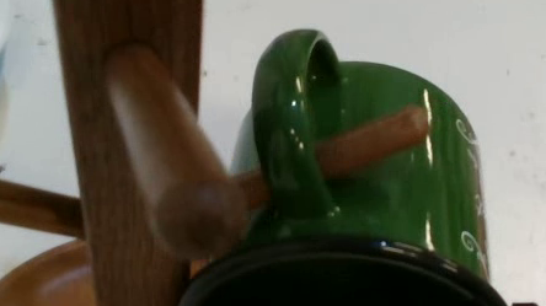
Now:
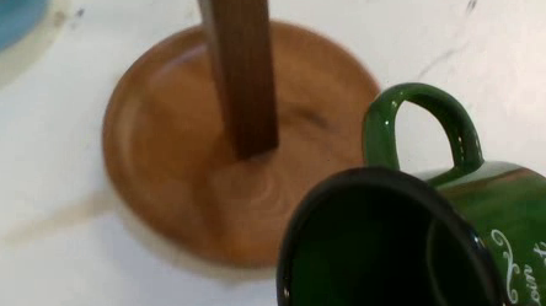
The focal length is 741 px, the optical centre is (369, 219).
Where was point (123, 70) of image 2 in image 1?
[16, 263]
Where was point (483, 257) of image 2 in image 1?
moved
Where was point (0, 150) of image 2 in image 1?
out of view
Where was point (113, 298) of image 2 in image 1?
out of view
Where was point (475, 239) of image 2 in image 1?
moved
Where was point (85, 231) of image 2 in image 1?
out of view
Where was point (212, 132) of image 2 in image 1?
out of view
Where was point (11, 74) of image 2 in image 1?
out of view
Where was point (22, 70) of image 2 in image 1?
out of view
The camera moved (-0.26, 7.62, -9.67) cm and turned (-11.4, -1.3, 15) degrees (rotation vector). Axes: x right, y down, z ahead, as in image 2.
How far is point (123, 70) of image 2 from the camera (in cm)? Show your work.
Match in image 1: (16, 263)
Lens distortion: small
Corrected for the turn = (16, 263) rotated by (11.4, 1.3, -15) degrees = (42, 204)
Shift in y = 204 - 70 = 134 px
Pixels from centre = 204 - 219 = -15 px
Depth = (focal length * move down - pixels from centre * move ahead) / shift = (741 * 7.62 - (-15) * (-9.67)) / 134 = (5646.42 - 145.05) / 134 = 5501.37 / 134 = 41.1 cm
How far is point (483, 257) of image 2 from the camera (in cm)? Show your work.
Match in image 1: it moved, so can't triangulate
Depth ≈ 18.0 cm
